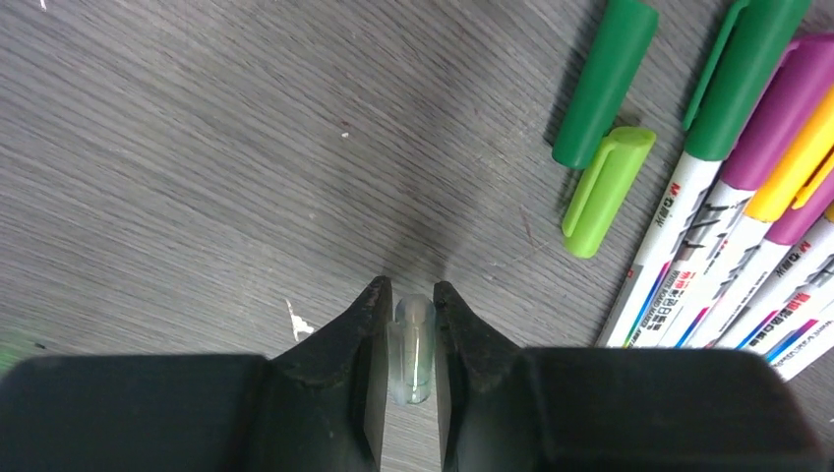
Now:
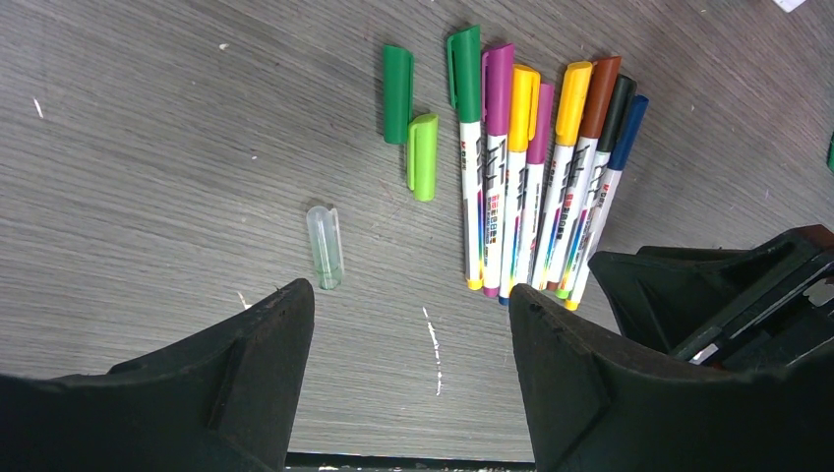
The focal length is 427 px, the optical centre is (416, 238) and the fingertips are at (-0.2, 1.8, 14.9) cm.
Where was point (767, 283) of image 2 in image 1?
out of view
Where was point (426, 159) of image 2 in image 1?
[608, 200]
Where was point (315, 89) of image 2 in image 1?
[467, 48]
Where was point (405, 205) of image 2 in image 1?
[545, 247]
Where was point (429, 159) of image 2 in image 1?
[613, 201]
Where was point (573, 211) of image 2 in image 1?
[797, 318]
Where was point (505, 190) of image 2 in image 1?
[707, 267]
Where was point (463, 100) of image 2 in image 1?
[710, 120]
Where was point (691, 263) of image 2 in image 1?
out of view
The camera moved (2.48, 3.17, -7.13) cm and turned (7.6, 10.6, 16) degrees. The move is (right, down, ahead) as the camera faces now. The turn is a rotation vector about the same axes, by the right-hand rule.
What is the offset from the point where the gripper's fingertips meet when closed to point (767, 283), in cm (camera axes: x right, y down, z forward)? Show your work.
Same point in image 1: out of view, so can't triangulate
Estimated depth ~ 15.6 cm
Right of the camera ~ 13.0 cm
Down from the camera ~ 1.7 cm
From the fingertips = (right, down, depth) - fingertips = (13.0, 1.7, 15.6) - (-0.2, 1.8, 14.9) = (13.2, -0.1, 0.7) cm
Between the fingers? no
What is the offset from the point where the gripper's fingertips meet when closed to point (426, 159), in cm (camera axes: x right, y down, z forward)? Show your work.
Same point in image 1: (608, 200)
Lens distortion: small
Corrected for the turn = (608, 200) rotated by (-7.6, -10.6, -16) degrees = (510, 219)
Shift in x = 510 - 426 = 84 px
Pixels from centre = 510 - 416 = 94 px
Depth = (focal length * move right - pixels from centre * move ahead) / shift = (427 * 2.48 - 94 * (-7.13)) / 84 = (1058.96 - (-670.22)) / 84 = 1729.18 / 84 = 20.6 cm
Right of the camera = (x - centre x) * depth / focal length = (426 - 416) * 20.6 / 427 = 0.5 cm
Down from the camera = (y - centre y) * depth / focal length = (159 - 238) * 20.6 / 427 = -3.8 cm
From the fingertips = (right, down, depth) - fingertips = (0.5, -3.8, 20.6) - (-0.2, 1.8, 14.9) = (0.7, -5.6, 5.7) cm
Between the fingers? no
